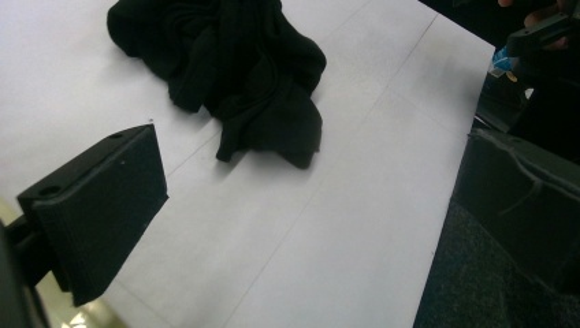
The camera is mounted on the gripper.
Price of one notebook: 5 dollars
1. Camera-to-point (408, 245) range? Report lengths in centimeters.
The camera is 23.9 cm from point (408, 245).
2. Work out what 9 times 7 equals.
63
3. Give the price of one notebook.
5 dollars
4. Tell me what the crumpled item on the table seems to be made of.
Soft fabric
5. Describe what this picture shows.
A crumpled black piece of fabric lies on a white tabletop, with the two dark jaws of a gripper visible at the left and right.
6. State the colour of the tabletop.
The tabletop is white.
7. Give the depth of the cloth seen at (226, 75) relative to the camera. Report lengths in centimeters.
Around 23.1 cm.
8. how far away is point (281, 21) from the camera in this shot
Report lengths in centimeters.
I'd estimate 22.7 cm.
